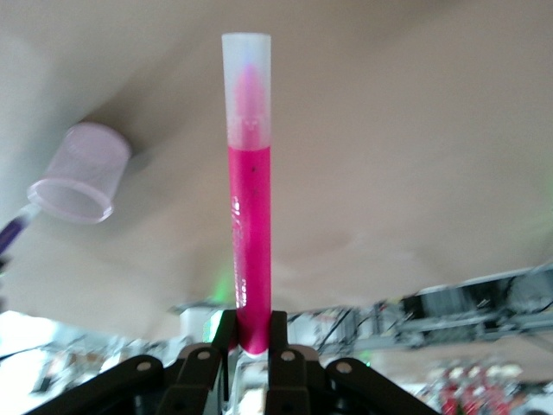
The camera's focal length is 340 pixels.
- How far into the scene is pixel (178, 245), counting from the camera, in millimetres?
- Roughly 698 mm from the viewpoint.
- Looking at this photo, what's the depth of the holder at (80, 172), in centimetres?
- Its depth is about 39.9 cm.
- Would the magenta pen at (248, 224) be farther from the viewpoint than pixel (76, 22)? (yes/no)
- No.
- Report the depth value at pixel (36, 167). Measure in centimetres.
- Approximately 50.8 cm.
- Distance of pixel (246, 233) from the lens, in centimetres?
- About 12.1 cm from the camera.
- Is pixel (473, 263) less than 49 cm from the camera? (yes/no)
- No.
